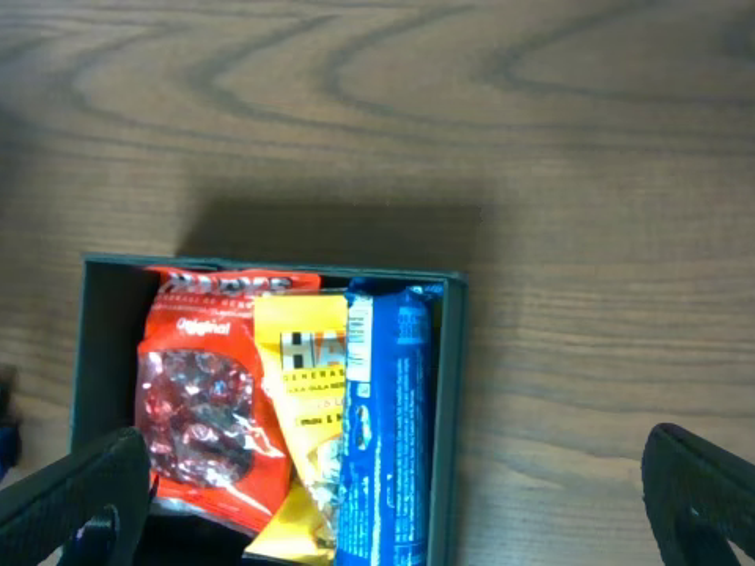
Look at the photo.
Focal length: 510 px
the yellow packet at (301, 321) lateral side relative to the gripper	left
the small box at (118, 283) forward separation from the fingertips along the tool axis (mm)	188
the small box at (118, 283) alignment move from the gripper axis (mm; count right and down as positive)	-154, 50
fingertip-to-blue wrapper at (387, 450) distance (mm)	146
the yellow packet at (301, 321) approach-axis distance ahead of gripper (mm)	171
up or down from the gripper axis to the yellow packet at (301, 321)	down
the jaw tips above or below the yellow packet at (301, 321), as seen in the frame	below
